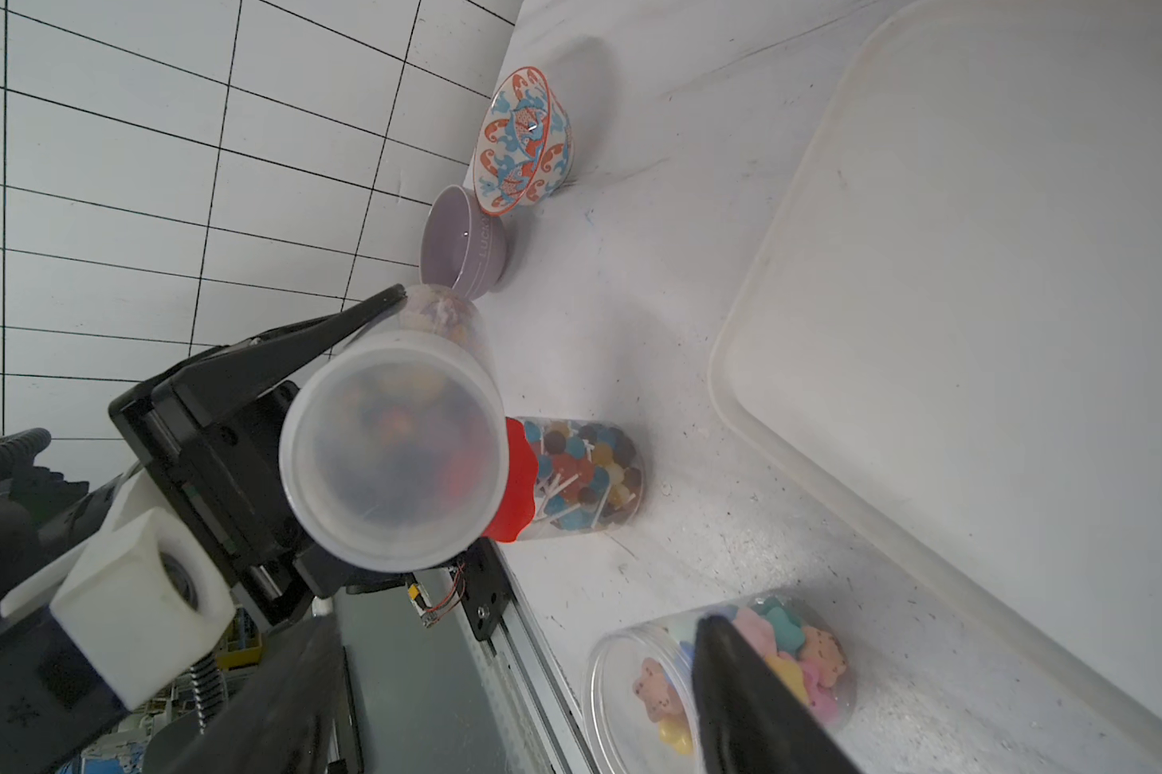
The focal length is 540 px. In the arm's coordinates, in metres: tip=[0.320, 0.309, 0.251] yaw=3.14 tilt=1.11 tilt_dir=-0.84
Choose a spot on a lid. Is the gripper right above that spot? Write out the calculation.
Lid: pixel (394, 444)
Spot straight below the gripper: (955, 563)
Gap right in the image: about -0.039 m
Gap up in the image: about 0.035 m
Image right, in the arm's axes = (cos(yaw), sin(yaw)) = (cos(3.14), sin(3.14)) = (-1.000, 0.002)
Image up, in the arm's axes = (-sin(yaw), cos(yaw)) = (-0.002, -1.000)
Move = gap right * image right + gap up * image up = -0.039 * (-1.000, 0.002) + 0.035 * (-0.002, -1.000) = (0.039, -0.035) m
New position = tip + move = (0.320, 0.309) + (0.039, -0.035) = (0.359, 0.274) m
Length of the move = sqrt(0.039^2 + (-0.035)^2) = 0.052 m
Lined up (within 0.02 m)? 0.052 >= 0.02, so no
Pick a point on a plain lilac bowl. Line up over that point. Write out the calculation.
Plain lilac bowl: pixel (480, 242)
Spot straight below the gripper: (955, 563)
Gap right in the image: about -0.309 m
Gap up in the image: about 0.241 m
Image right, in the arm's axes = (cos(yaw), sin(yaw)) = (cos(3.14), sin(3.14)) = (-1.000, 0.002)
Image up, in the arm's axes = (-sin(yaw), cos(yaw)) = (-0.002, -1.000)
Move = gap right * image right + gap up * image up = -0.309 * (-1.000, 0.002) + 0.241 * (-0.002, -1.000) = (0.309, -0.242) m
New position = tip + move = (0.320, 0.309) + (0.309, -0.242) = (0.629, 0.067) m
Length of the move = sqrt(0.309^2 + (-0.242)^2) = 0.392 m
Lined up already (within 0.02 m)? 0.392 >= 0.02, so no
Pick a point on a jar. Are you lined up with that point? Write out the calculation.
Jar: pixel (639, 696)
Spot straight below the gripper: (955, 563)
Gap right in the image: about -0.100 m
Gap up in the image: about -0.055 m
Image right, in the arm's axes = (cos(yaw), sin(yaw)) = (cos(3.14), sin(3.14)) = (-1.000, 0.002)
Image up, in the arm's axes = (-sin(yaw), cos(yaw)) = (-0.002, -1.000)
Move = gap right * image right + gap up * image up = -0.100 * (-1.000, 0.002) + (-0.055) * (-0.002, -1.000) = (0.100, 0.055) m
New position = tip + move = (0.320, 0.309) + (0.100, 0.055) = (0.420, 0.364) m
Length of the move = sqrt(0.100^2 + 0.055^2) = 0.114 m
Lined up (within 0.02 m)? 0.114 >= 0.02, so no
